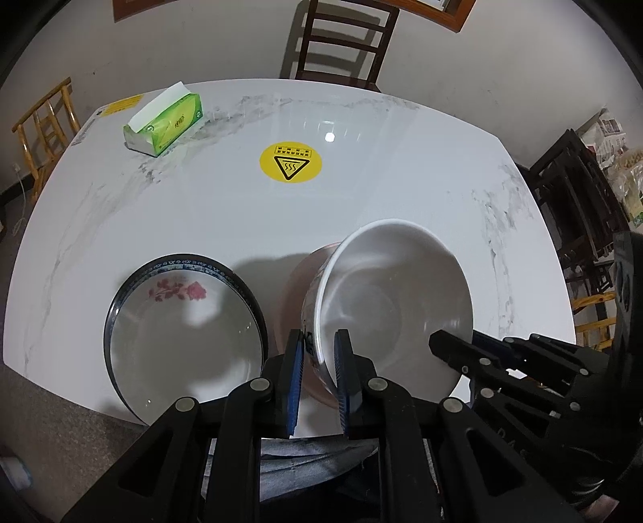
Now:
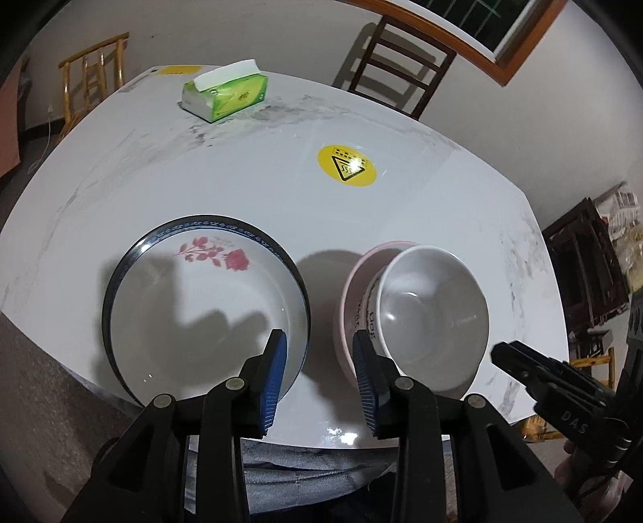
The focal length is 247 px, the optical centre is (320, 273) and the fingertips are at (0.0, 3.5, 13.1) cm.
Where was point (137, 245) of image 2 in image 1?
[115, 298]
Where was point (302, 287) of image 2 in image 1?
[252, 304]
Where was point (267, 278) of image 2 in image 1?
[223, 302]
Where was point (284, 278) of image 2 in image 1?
[235, 299]
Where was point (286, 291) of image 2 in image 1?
[239, 311]
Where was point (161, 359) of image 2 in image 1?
[157, 386]
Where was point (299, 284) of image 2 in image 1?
[248, 302]
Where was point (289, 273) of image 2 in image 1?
[239, 294]
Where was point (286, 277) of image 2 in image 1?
[236, 298]
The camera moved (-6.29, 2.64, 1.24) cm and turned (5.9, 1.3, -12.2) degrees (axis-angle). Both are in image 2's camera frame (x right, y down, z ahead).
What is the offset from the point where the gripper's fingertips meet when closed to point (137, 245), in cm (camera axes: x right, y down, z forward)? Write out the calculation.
Match in image 1: (115, 298)
Lens distortion: too large to triangulate
Depth by eye ≈ 18.4 cm
Right of the camera ≈ -17.1 cm
Down from the camera ≈ -2.7 cm
Offset = (right, down, depth) - fingertips = (-17.1, -2.7, 18.4) - (0.0, 3.5, 13.1) = (-17.1, -6.2, 5.3) cm
Between the fingers? no
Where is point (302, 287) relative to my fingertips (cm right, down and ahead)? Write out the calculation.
Match in image 1: (252, 304)
Lens distortion: small
Corrected for the turn = (252, 304) rotated by (-5.9, -1.3, 12.2) degrees = (237, 314)
Parallax in x = 237 - 302 = -65 px
Pixels from centre = 237 - 320 = -83 px
Depth = (focal length * move right - pixels from centre * move ahead) / parallax = (247 * (-6.29) - (-83) * 1.24) / (-65) = (-1553.63 - (-102.92)) / (-65) = -1450.71 / (-65) = 22.3 cm
Right of the camera = (x - centre x) * depth / focal length = (302 - 320) * 22.3 / 247 = -1.6 cm
Down from the camera = (y - centre y) * depth / focal length = (287 - 273) * 22.3 / 247 = 1.3 cm
Offset = (right, down, depth) - fingertips = (-1.6, 1.3, 22.3) - (0.0, 3.5, 13.1) = (-1.6, -2.2, 9.2) cm
Between the fingers? no
